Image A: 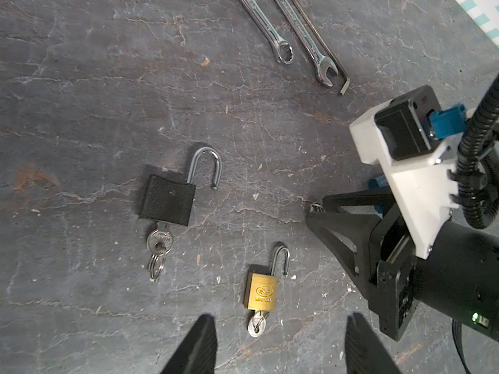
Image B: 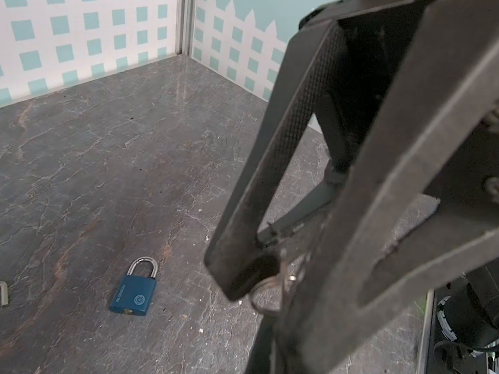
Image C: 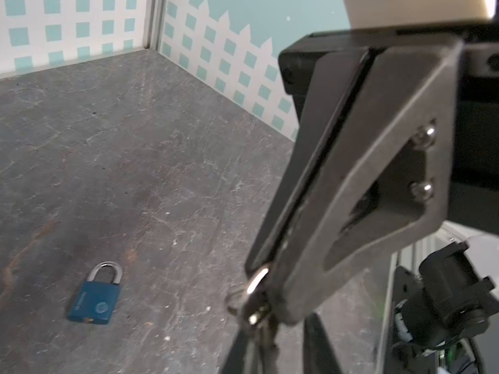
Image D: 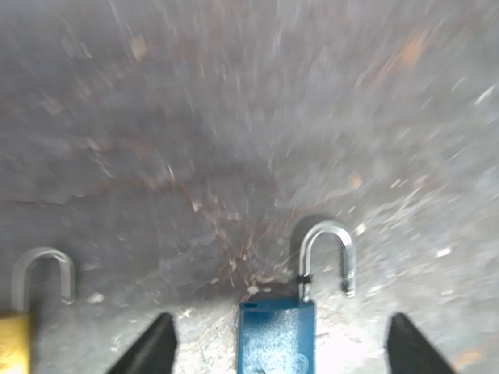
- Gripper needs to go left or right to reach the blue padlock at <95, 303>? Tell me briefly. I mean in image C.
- Left, judging by the image.
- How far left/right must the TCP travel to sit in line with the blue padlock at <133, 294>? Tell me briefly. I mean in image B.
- Roughly 154 millimeters to the left.
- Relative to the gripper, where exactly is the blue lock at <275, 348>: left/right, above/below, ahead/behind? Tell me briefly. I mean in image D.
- That's 0 millimeters to the left, 50 millimeters down and 29 millimeters forward.
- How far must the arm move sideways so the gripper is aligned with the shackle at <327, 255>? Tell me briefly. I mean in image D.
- Best guess: 28 millimeters to the right.
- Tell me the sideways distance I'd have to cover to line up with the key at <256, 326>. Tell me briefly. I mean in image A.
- 15 millimeters to the left to line up with the key at <256, 326>.
